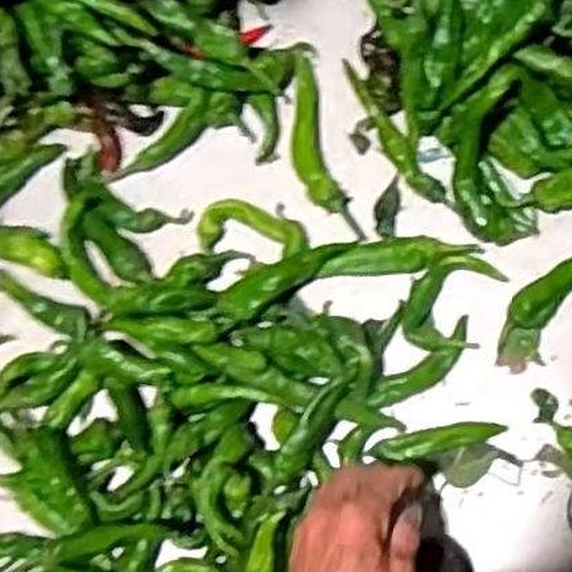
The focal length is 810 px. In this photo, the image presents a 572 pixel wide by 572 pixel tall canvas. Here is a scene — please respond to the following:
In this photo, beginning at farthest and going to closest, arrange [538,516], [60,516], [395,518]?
[60,516] > [538,516] > [395,518]

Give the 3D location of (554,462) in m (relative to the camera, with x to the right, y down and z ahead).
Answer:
(0.196, 0.129, 0.566)

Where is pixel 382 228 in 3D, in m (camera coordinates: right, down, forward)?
(0.075, -0.044, 0.625)

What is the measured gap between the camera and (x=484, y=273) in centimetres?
59.8

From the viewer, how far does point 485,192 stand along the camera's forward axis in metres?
0.599

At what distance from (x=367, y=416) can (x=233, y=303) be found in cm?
12.9

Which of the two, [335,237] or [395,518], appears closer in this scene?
[395,518]

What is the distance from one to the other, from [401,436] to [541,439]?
103mm

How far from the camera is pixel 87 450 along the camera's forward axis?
2.015ft

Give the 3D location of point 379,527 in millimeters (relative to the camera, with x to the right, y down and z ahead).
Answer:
(54, 140, 457)

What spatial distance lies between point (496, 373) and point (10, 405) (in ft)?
1.222

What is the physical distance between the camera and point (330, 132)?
65.4cm

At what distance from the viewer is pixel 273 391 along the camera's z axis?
22.94 inches

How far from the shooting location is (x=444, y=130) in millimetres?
610

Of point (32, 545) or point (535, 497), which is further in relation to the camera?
point (32, 545)

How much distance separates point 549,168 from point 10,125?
41.8 centimetres

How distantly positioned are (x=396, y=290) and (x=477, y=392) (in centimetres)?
9.8

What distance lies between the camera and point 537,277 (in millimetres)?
596

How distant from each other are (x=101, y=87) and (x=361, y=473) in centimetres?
35.7

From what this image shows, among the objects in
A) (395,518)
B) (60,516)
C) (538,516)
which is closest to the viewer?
(395,518)

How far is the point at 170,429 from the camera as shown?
23.05 inches

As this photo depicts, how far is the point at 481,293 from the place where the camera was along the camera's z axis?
1.992ft
